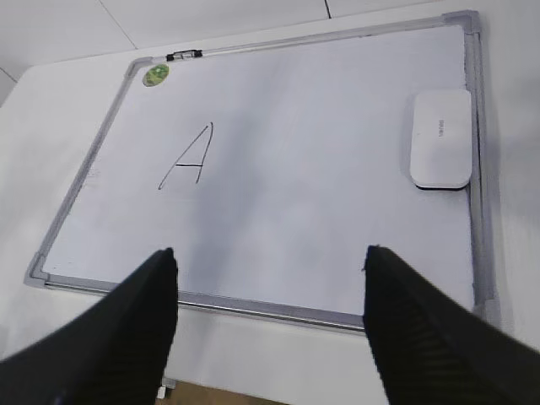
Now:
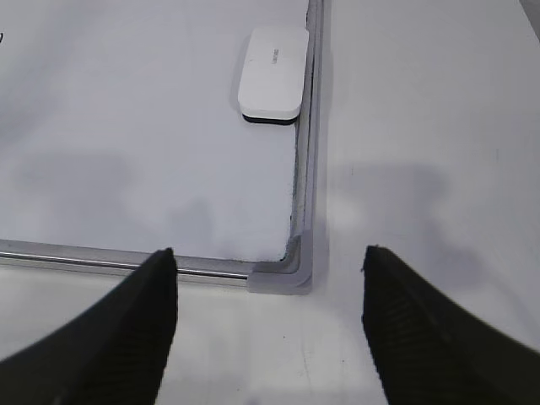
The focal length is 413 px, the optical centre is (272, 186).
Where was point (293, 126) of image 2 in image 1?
[464, 192]
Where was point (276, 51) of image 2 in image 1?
[441, 122]
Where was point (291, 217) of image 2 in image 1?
[473, 285]
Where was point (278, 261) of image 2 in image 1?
hidden
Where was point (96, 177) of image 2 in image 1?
[305, 249]
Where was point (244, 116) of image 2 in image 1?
[416, 185]
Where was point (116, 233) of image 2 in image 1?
[328, 297]
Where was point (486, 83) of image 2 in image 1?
out of view
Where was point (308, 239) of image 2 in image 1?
[492, 307]
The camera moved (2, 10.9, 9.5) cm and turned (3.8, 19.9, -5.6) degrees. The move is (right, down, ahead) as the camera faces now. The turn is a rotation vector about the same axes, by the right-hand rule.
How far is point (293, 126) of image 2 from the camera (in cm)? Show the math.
Same point in image 1: (464, 192)
Lens distortion: small
With the camera's turn undone = (464, 192) rotated by (-3.8, -19.9, 5.6) degrees = (306, 228)
Disparity in y = 228 − 126 = 102 px
Pixels from centre = 228 − 186 = 42 px
Depth = (focal length × move down − pixels from centre × move ahead) ÷ disparity = (413 × 10.9 − 42 × 9.5) ÷ 102 = (4501.7 − 399) ÷ 102 = 4102.7 ÷ 102 = 40.2 cm
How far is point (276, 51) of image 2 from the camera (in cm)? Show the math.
Same point in image 1: (441, 122)
Lens distortion: small
With the camera's turn undone = (441, 122) rotated by (-3.8, -19.9, 5.6) degrees = (292, 162)
Disparity in y = 162 − 51 = 111 px
Pixels from centre = 162 − 186 = -24 px
Depth = (focal length × move down − pixels from centre × move ahead) ÷ disparity = (413 × 10.9 − (-24) × 9.5) ÷ 111 = (4501.7 − (-228)) ÷ 111 = 4729.7 ÷ 111 = 42.6 cm
